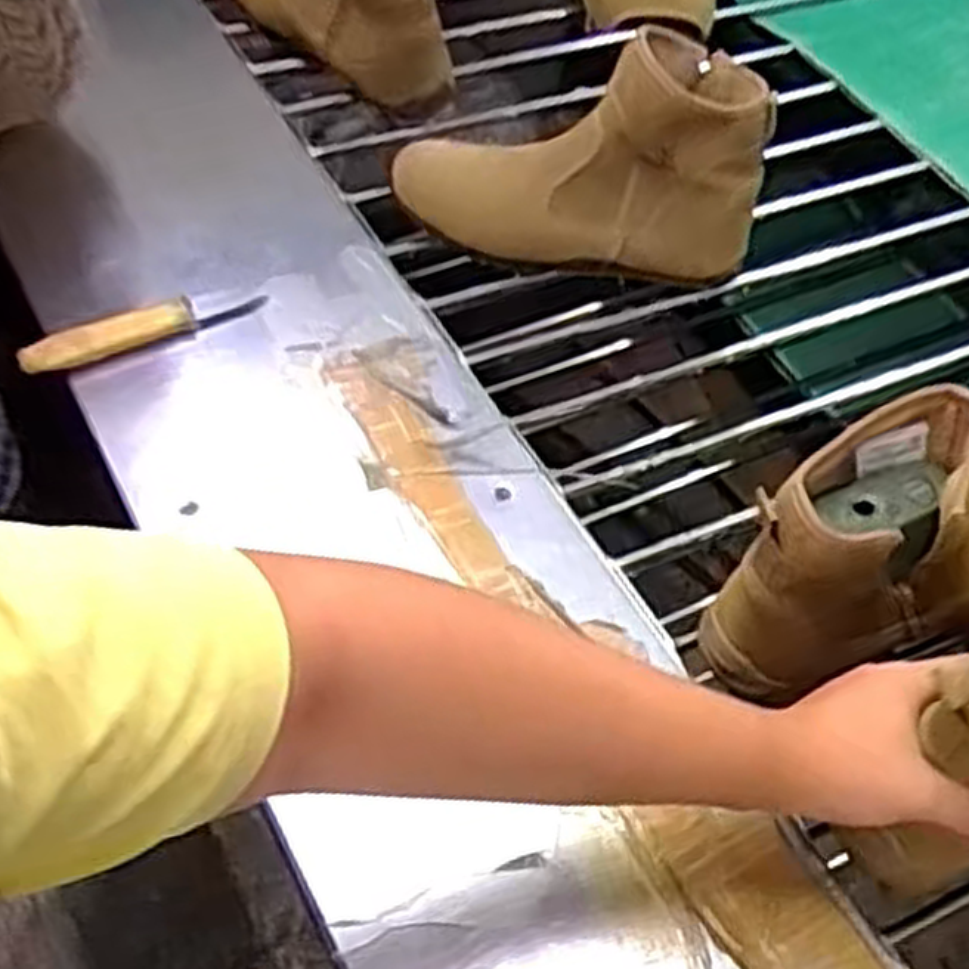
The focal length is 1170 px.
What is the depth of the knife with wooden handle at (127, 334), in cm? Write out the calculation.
Opposite edges: (19, 369), (265, 294)
Real size ≈ 17.7 cm
Apparent size = √((265 - 19)² + (369 - 294)²) = 257 px
Distance from the camera = focal length × real size / apparent size = 1170 × 17.7 / 257 = 80.6 cm
